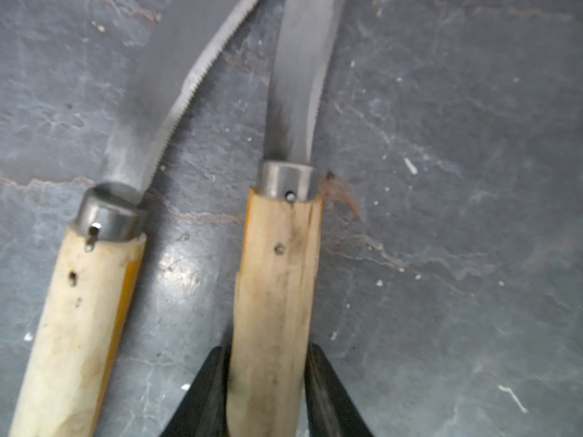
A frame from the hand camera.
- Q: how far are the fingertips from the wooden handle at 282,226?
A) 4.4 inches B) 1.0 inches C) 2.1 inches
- C
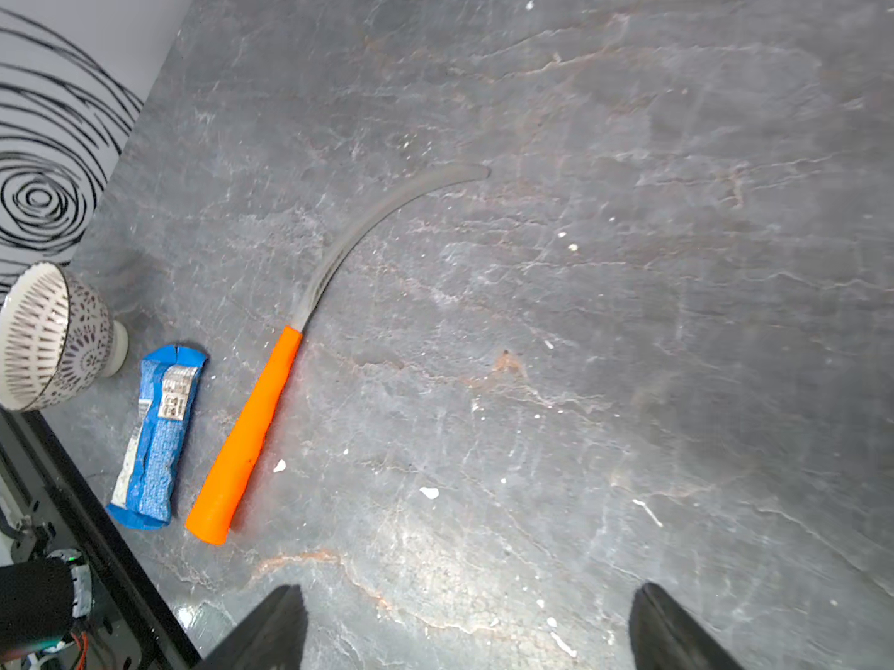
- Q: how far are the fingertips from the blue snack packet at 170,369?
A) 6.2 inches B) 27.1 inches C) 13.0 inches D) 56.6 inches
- C
